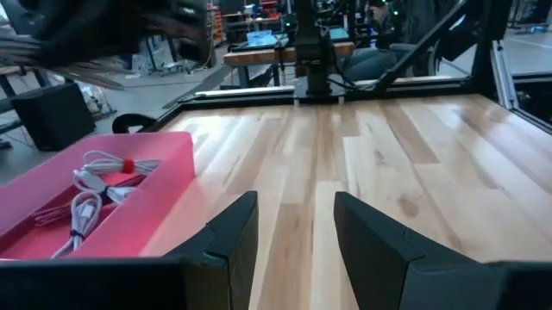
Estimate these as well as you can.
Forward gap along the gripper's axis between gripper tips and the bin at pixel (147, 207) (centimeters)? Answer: 17.7
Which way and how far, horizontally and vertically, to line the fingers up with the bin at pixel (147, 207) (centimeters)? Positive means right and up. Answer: -15.7, -10.3
